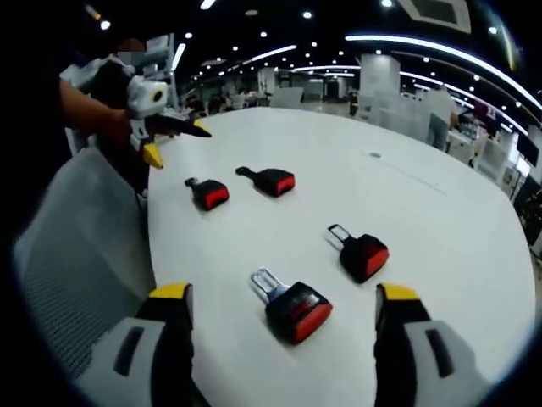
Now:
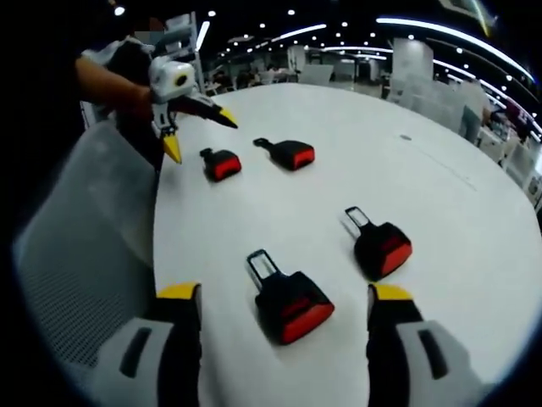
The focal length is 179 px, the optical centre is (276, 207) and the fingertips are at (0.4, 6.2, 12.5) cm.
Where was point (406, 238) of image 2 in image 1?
[382, 245]
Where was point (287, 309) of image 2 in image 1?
[295, 312]
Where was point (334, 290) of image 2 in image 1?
[329, 294]
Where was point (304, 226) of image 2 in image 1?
[294, 245]
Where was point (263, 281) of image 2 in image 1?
[269, 294]
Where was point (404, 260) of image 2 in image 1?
[383, 263]
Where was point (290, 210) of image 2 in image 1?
[279, 232]
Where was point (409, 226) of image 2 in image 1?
[384, 235]
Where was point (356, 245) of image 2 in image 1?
[340, 256]
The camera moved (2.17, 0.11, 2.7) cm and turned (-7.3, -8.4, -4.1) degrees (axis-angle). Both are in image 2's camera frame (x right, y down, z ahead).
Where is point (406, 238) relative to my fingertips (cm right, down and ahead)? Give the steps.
Same point in image 1: (382, 245)
Lens distortion: too large to triangulate
Depth by eye ≈ 13.5 cm
Right of the camera ≈ 12.2 cm
Down from the camera ≈ 2.9 cm
Offset = (right, down, depth) − fingertips = (12.2, 2.9, 13.5) − (0.4, 6.2, 12.5) = (11.8, -3.3, 1.0) cm
Would closing now pinch that exact spot? no
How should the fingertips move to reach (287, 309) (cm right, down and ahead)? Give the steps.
Same point in image 1: (295, 312)
Lens distortion: noticeable, but triangulation still works here
With the camera's turn undone = (295, 312) rotated by (7.3, 8.4, 4.1) degrees = (314, 287)
Disparity in x = 314 − 287 = 27 px
Pixels from centre = 314 − 276 = 38 px
Depth = (focal length × move right − pixels from centre × move ahead) ÷ disparity = (179 × 2.17 − 38 × 2.7) ÷ 27 = (388.43 − 102.6) ÷ 27 = 285.83 ÷ 27 = 10.6 cm
Right of the camera ≈ 0.7 cm
Down from the camera ≈ 6.8 cm
Offset = (right, down, depth) − fingertips = (0.7, 6.8, 10.6) − (0.4, 6.2, 12.5) = (0.3, 0.6, -1.9) cm
Would closing now pinch that exact spot? yes
